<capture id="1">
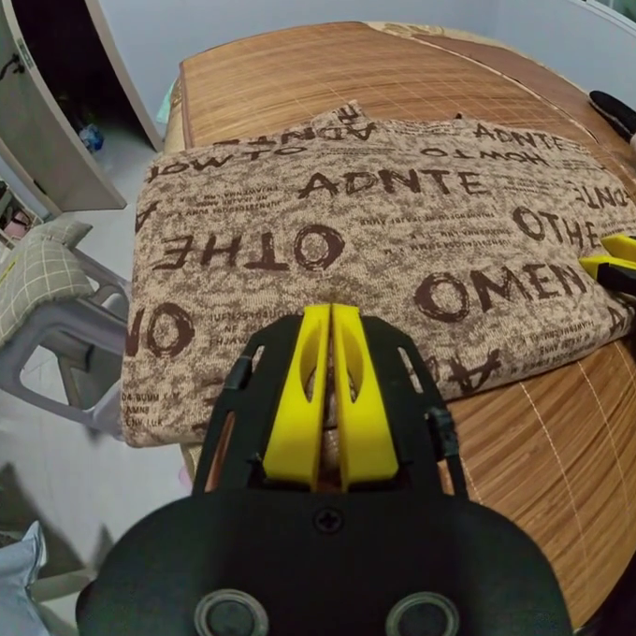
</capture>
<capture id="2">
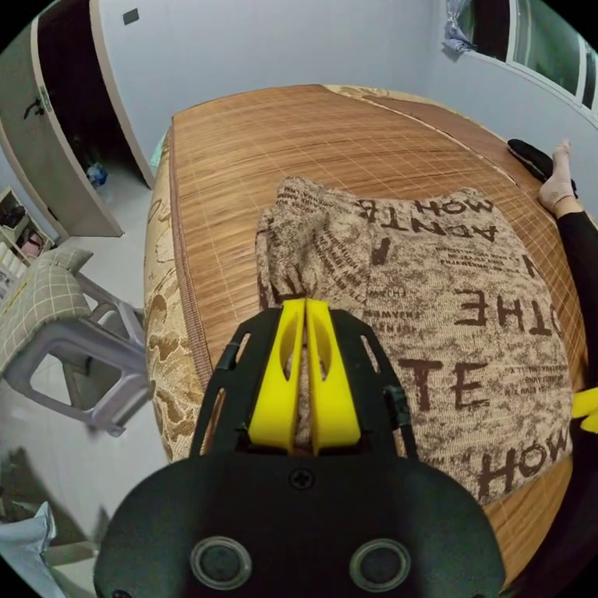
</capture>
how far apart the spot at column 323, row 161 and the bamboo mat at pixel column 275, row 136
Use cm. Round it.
19 cm
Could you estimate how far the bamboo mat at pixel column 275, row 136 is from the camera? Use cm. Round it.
48 cm
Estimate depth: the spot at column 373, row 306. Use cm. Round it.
19 cm
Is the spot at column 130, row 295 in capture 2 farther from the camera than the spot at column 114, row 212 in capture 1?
no
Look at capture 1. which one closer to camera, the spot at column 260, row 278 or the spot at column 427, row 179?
the spot at column 260, row 278
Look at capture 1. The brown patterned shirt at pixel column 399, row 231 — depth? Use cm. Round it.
22 cm
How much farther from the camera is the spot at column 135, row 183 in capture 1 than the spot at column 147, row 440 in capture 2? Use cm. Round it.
77 cm
